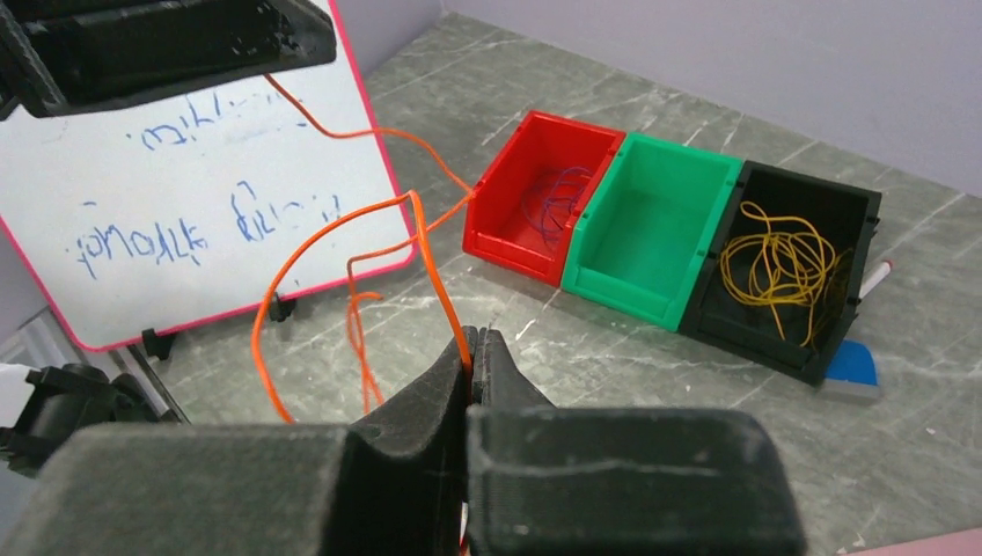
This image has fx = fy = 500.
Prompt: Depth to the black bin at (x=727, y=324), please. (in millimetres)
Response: 442 mm

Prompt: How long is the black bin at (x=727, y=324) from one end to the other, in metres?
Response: 0.184 m

